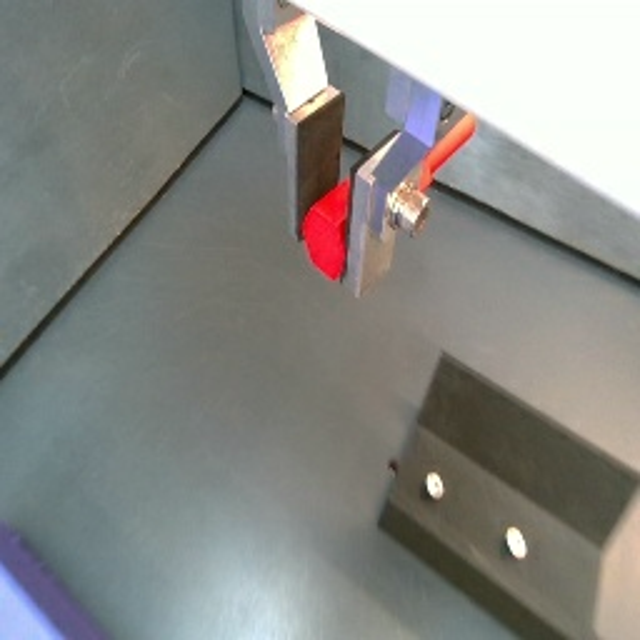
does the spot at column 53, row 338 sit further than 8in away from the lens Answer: Yep
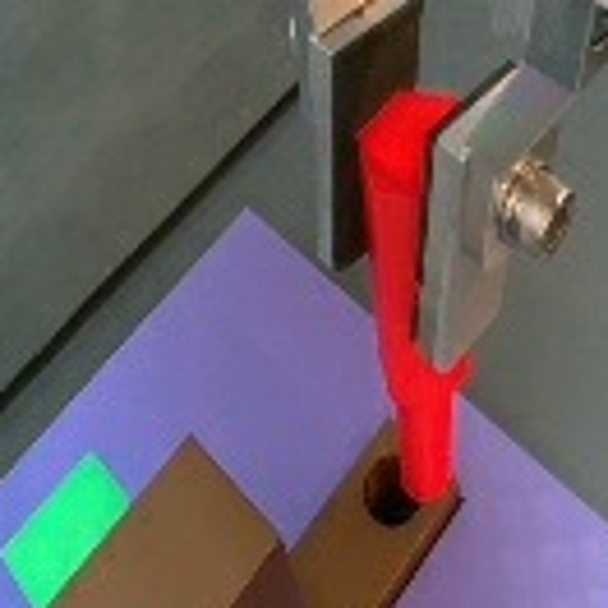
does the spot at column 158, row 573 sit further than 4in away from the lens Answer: Yep
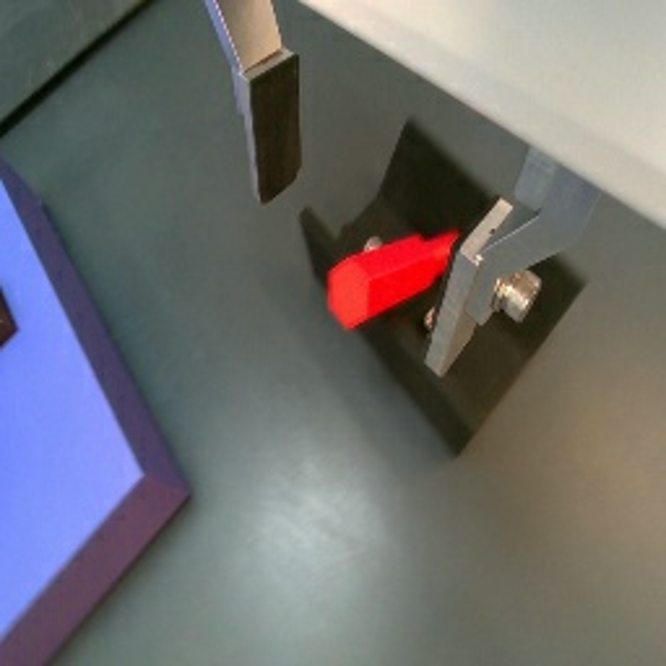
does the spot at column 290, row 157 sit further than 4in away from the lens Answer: Yep
